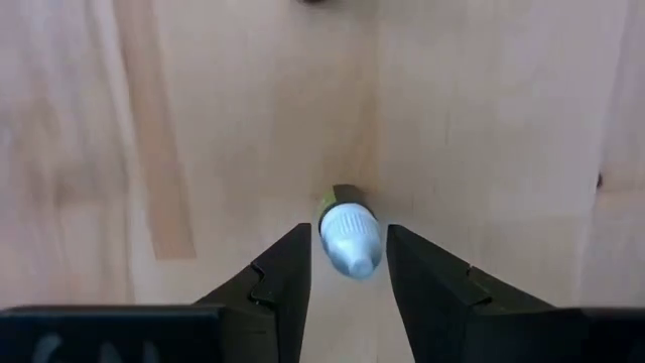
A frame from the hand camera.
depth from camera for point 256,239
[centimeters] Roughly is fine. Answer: Around 14 centimeters.
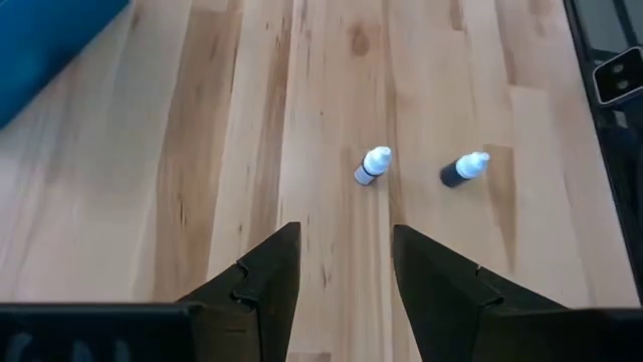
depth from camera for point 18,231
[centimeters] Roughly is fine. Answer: Around 21 centimeters.
